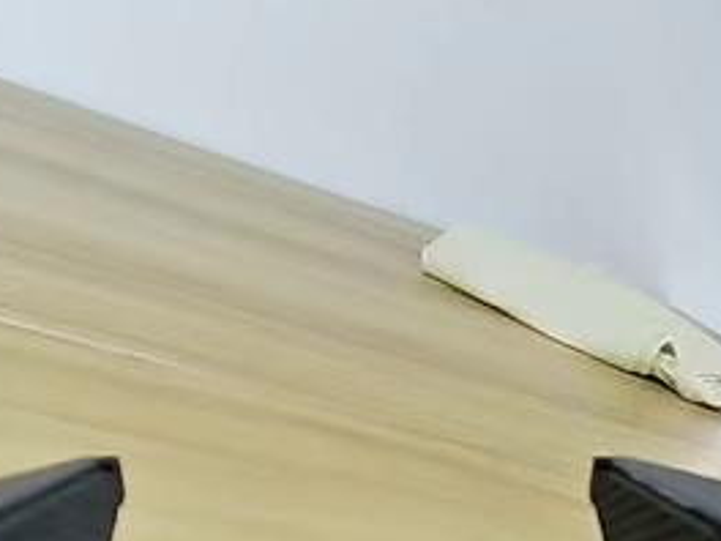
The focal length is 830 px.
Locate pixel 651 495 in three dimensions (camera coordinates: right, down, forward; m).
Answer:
(0.030, 0.023, 0.085)

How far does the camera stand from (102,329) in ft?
0.917

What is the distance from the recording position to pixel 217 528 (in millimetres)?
192

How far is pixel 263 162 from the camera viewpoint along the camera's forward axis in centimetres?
67.2

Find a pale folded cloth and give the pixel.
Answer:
(580, 315)

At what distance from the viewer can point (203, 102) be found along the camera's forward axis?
640 mm

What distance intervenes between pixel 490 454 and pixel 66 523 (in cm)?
24.6

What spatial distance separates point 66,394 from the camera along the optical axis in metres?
0.229

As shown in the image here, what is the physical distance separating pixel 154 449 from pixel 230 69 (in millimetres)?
464

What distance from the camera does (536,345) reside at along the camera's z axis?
0.518m

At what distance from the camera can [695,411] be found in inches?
20.01

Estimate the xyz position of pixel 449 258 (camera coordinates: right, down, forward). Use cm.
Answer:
(6.0, -0.7, 59.2)

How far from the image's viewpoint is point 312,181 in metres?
0.679
